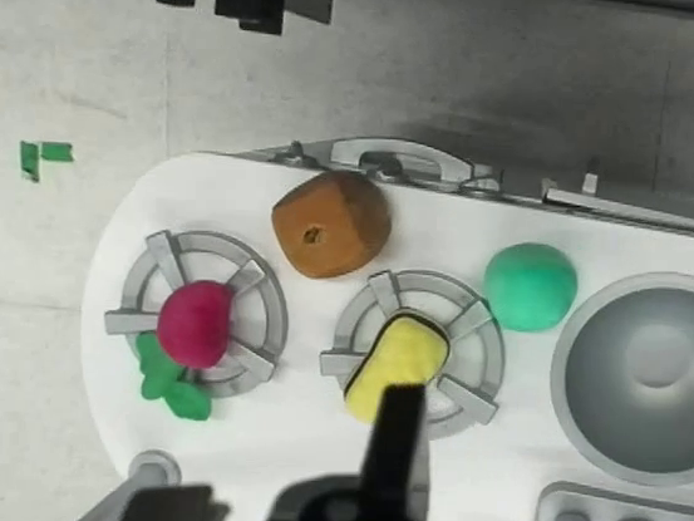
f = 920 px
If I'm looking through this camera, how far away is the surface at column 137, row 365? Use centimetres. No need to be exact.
Roughly 77 cm from the viewpoint.
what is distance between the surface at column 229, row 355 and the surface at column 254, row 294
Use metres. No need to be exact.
It comes to 0.05 m.
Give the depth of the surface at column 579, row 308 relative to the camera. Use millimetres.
Roughly 667 mm from the viewpoint.
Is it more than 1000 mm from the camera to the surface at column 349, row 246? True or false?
false
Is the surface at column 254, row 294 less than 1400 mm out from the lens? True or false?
true
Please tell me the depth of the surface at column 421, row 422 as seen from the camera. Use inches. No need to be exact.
That's 6 in.
